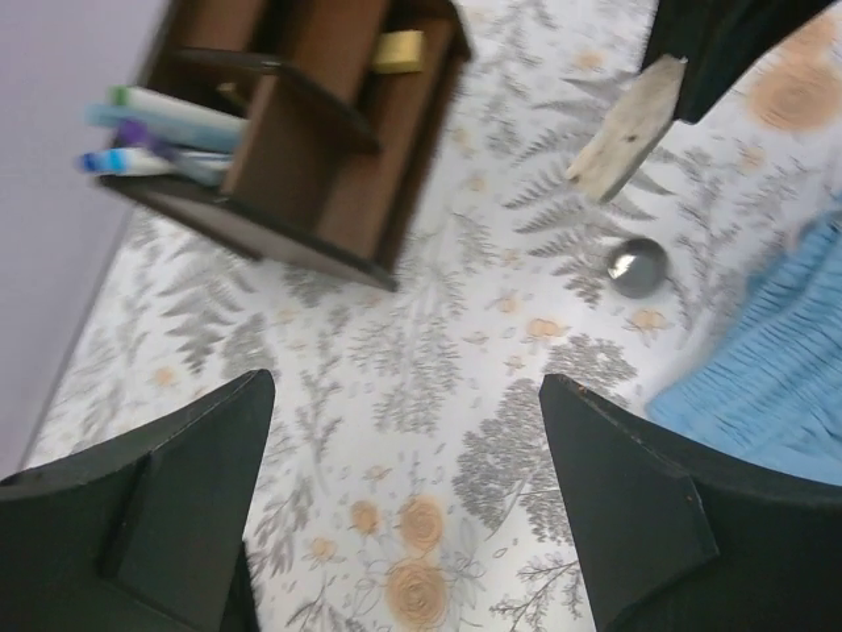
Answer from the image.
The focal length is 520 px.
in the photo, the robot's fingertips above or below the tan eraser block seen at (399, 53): below
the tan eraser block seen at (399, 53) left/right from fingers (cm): left 0.8
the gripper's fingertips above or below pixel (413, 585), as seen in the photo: above
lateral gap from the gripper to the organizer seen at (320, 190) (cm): left 5.8
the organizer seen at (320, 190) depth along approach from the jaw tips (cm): 19.6
